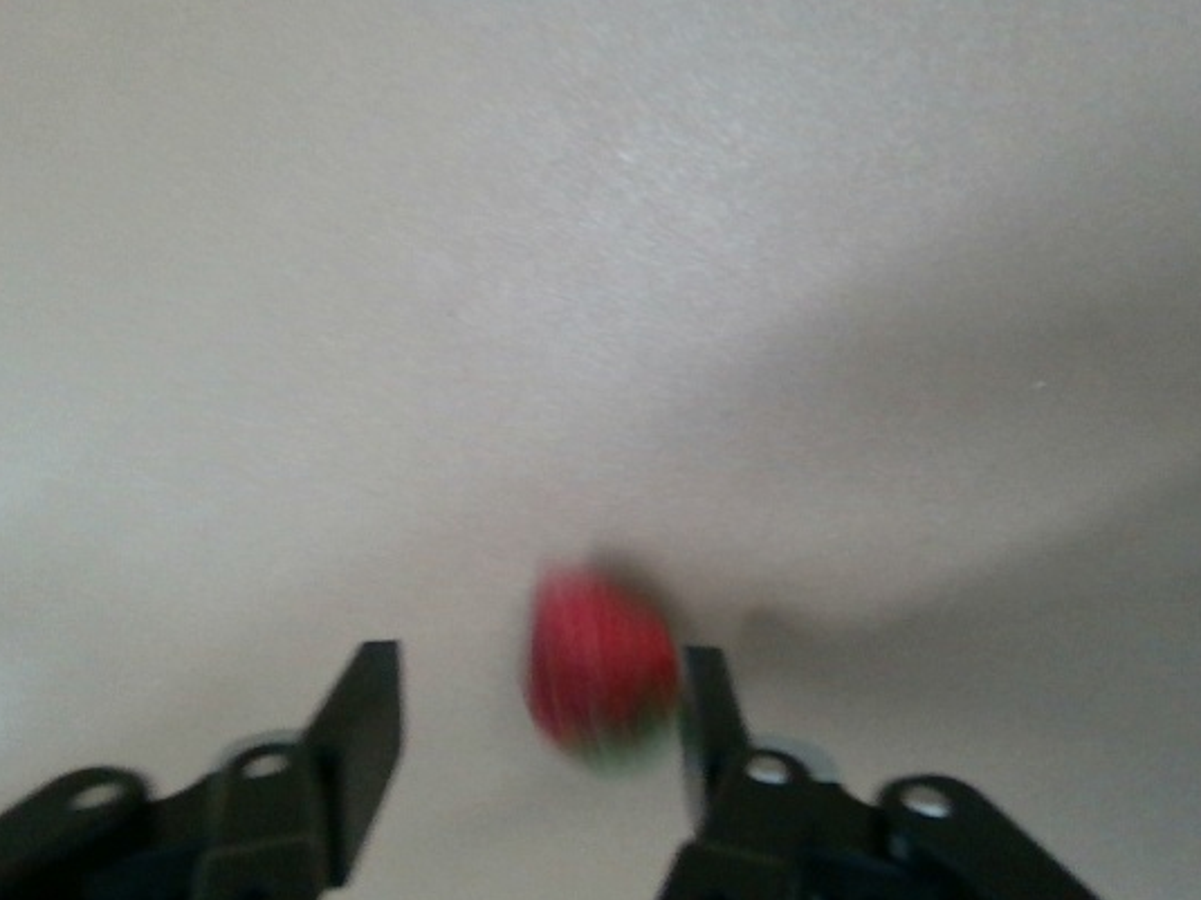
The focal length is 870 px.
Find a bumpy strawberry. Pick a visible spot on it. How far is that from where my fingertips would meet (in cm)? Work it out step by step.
Where the fingertips would meet: at (545, 690), depth ~ 16.4 cm
Bumpy strawberry: at (604, 656), depth ~ 18.2 cm
Forward = object depth - fingertip depth = 18.2 - 16.4 = 1.8 cm
Right of the fingertips ~ 1.1 cm
Down from the fingertips ~ 0.0 cm
Total distance = sqrt(forward**2 + right**2 + down**2) = sqrt(1.8**2 + 1.1**2 + 0.0**2) = 2.1 cm
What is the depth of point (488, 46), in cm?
18.8
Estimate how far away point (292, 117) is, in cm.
20.7
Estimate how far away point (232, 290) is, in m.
0.220
